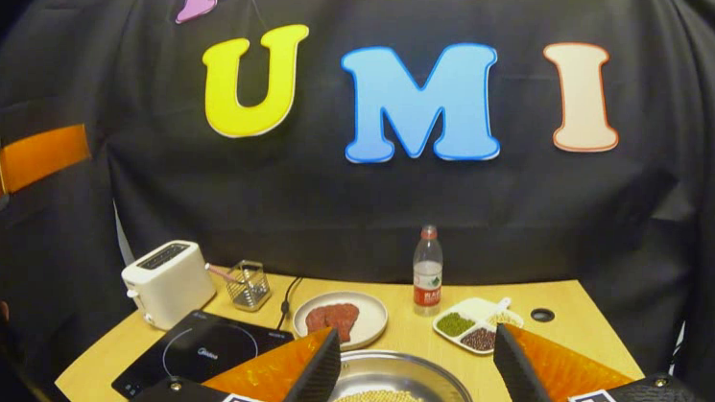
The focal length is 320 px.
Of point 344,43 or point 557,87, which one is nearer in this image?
point 557,87

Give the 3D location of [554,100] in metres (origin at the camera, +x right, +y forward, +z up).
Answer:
(0.436, 0.560, 0.267)

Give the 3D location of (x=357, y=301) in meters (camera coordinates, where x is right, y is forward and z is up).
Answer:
(-0.006, 0.691, -0.268)

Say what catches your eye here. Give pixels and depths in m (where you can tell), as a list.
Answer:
- plate (373, 310): 0.654 m
- white toaster (167, 283): 0.555 m
- shallow steel pot (442, 398): 0.345 m
- wooden table (565, 337): 0.446 m
- black induction cooktop (196, 350): 0.450 m
- small wire basket (247, 285)

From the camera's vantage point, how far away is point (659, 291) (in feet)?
1.550

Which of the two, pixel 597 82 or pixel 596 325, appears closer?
pixel 596 325

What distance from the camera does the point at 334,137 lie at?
71.1 centimetres

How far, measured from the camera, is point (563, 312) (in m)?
0.520

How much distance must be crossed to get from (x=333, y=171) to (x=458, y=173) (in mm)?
293

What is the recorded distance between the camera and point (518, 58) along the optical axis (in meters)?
0.565

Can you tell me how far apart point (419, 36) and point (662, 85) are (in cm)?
65.8

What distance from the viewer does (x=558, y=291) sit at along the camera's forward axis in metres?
0.602

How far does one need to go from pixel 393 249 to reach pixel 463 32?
2.068ft

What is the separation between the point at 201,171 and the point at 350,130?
1.400ft

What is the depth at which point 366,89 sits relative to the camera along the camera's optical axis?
670mm

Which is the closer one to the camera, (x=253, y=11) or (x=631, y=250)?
(x=631, y=250)

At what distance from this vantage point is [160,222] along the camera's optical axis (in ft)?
2.693

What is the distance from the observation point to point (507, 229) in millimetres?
661
